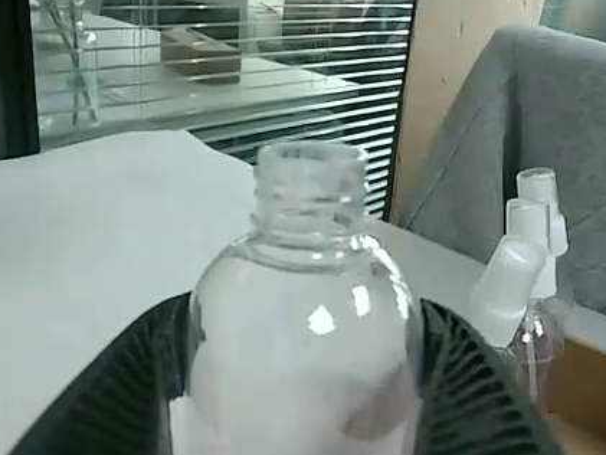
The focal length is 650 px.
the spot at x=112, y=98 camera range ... 85 centimeters
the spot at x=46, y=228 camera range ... 54 centimeters
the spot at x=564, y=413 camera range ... 39 centimeters
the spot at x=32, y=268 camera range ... 48 centimeters
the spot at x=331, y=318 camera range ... 11 centimeters
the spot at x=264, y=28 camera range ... 98 centimeters
